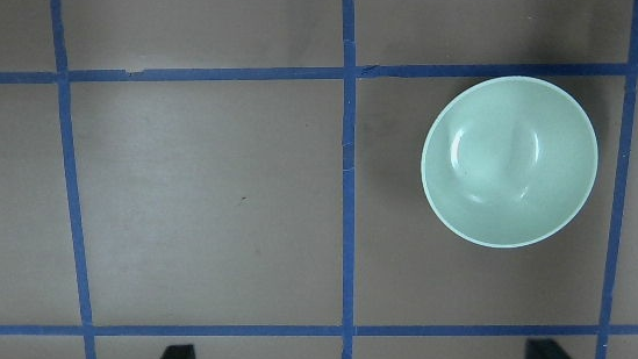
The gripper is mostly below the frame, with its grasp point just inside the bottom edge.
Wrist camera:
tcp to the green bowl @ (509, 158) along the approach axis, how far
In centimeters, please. 30.5 centimeters
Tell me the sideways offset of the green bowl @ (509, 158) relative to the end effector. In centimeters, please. Right by 15.1 centimeters
